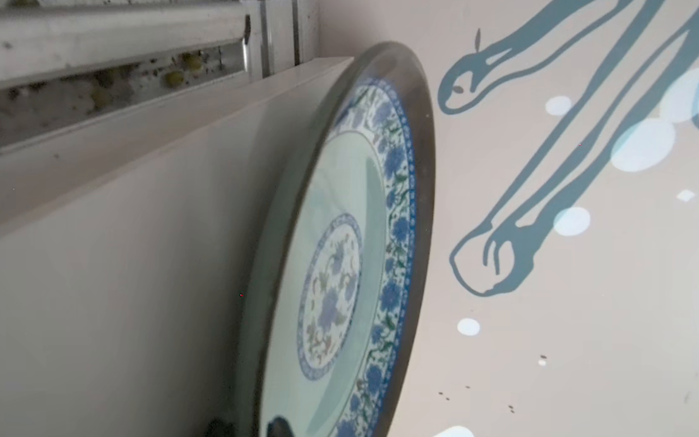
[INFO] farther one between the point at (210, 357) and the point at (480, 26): The point at (480, 26)
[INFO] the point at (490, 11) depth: 177 millimetres
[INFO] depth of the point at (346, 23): 185 millimetres
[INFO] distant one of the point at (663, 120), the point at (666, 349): The point at (666, 349)
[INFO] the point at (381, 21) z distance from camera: 184 millimetres
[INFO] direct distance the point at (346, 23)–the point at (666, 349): 187 millimetres
